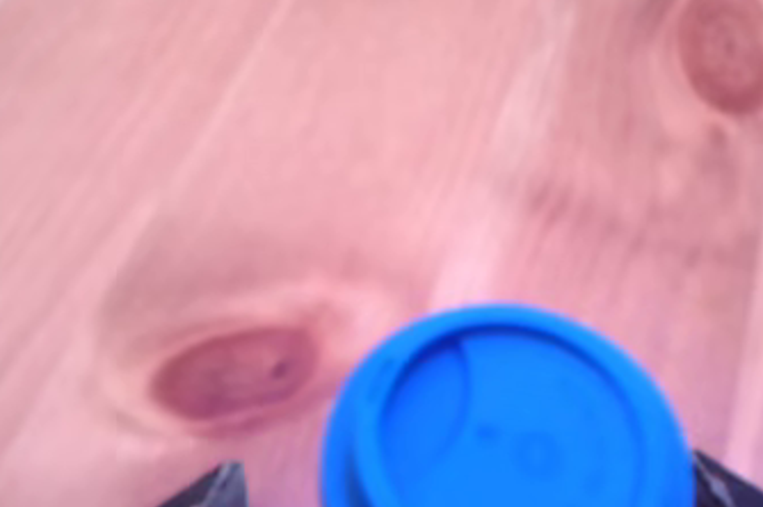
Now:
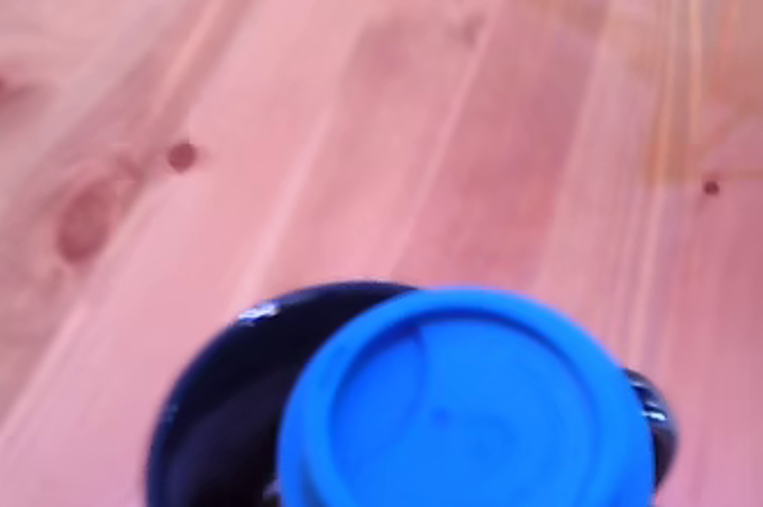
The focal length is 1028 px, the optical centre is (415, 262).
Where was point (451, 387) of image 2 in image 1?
moved
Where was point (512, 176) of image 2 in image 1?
out of view
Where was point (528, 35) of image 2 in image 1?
out of view
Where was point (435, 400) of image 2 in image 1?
moved
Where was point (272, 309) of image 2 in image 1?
out of view
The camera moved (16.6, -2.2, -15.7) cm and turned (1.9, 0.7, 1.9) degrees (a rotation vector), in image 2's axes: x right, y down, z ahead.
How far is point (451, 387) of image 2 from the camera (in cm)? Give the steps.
Match in image 1: it moved, so can't triangulate
Estimated depth ~ 10.1 cm
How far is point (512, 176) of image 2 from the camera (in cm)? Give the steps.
Match in image 1: out of view, so can't triangulate
Estimated depth ~ 36.9 cm
